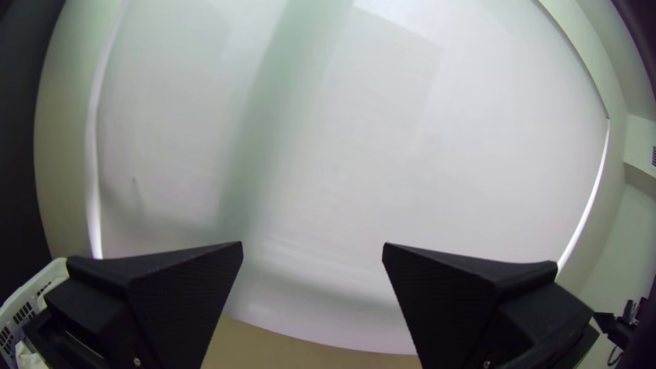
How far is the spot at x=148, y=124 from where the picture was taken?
Approximately 17.8 in.
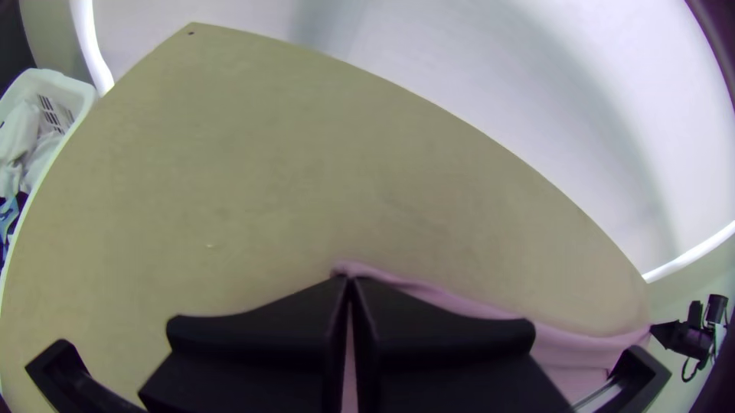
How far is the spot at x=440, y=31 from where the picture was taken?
Approximately 9.6 in.
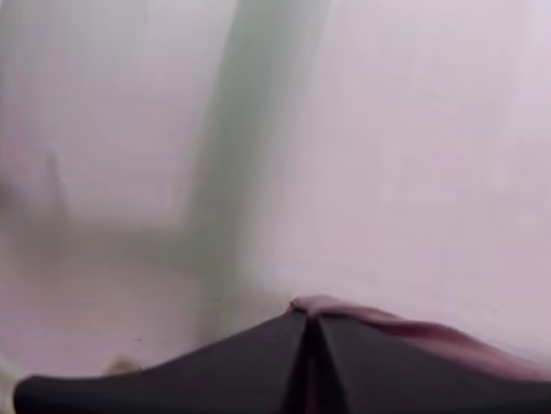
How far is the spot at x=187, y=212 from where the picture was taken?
Approximately 25.9 in.
